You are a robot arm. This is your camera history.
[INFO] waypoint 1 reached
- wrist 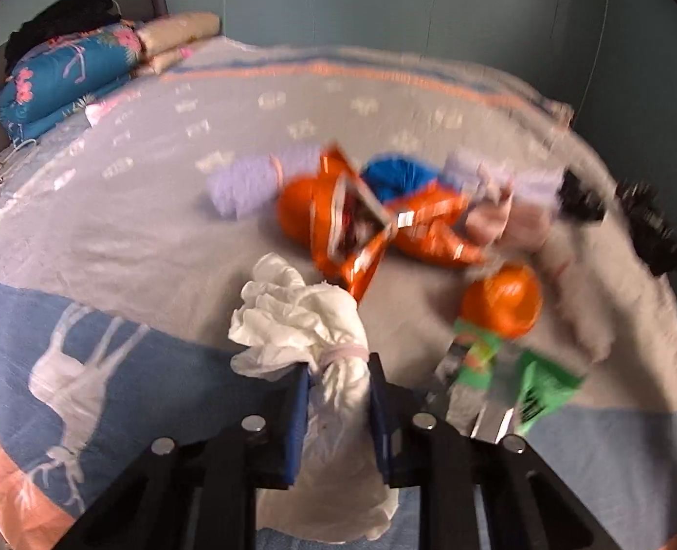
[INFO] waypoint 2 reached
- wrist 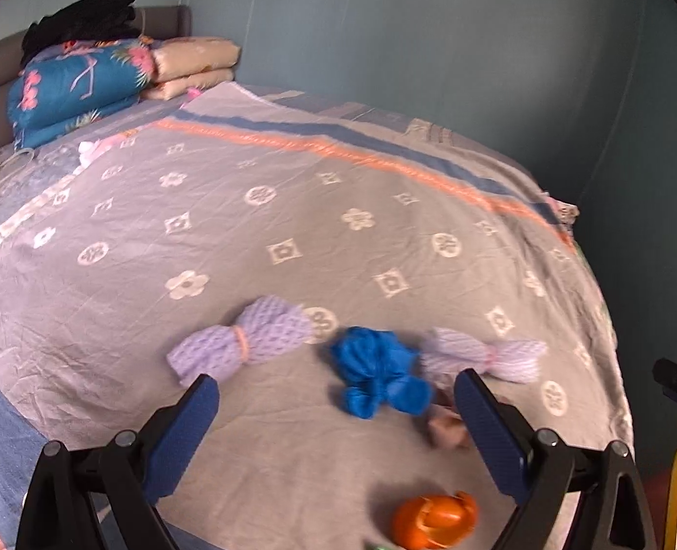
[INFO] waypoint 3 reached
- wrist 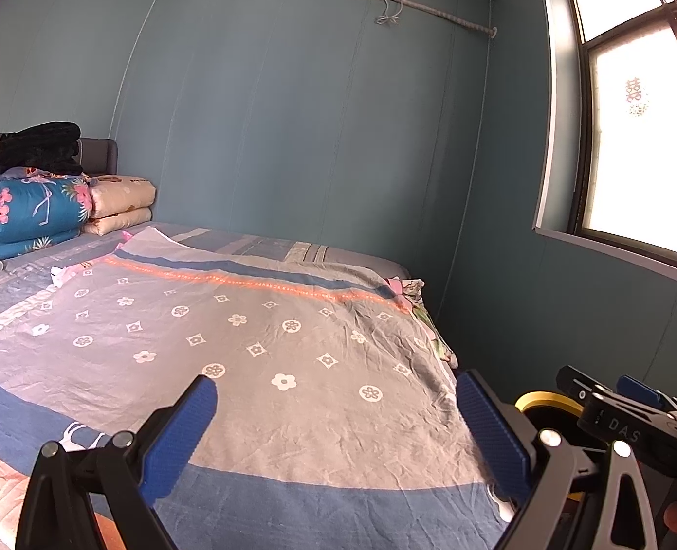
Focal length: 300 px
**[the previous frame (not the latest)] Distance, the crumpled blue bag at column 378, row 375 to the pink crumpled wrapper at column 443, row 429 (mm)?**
74 millimetres

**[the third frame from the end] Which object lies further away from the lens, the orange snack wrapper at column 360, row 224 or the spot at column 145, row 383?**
the orange snack wrapper at column 360, row 224

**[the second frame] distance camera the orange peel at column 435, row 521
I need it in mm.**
146 millimetres

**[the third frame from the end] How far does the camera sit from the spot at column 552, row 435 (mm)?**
133 millimetres

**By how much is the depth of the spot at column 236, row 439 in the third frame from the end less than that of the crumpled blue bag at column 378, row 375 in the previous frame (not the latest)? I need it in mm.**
170 millimetres

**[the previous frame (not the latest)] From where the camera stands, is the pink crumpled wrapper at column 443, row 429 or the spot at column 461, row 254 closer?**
the pink crumpled wrapper at column 443, row 429

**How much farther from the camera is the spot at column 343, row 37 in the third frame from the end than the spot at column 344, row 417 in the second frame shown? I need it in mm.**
1013 millimetres

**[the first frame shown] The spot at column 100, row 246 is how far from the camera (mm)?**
217 millimetres

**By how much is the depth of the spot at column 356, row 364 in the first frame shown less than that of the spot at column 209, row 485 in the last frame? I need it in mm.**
161 millimetres

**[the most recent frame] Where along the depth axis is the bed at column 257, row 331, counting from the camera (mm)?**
662 millimetres

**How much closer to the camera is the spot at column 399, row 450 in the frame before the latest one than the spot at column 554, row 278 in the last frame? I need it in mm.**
582 millimetres

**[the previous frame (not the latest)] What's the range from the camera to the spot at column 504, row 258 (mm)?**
420 millimetres

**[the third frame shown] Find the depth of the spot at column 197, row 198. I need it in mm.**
1857 millimetres

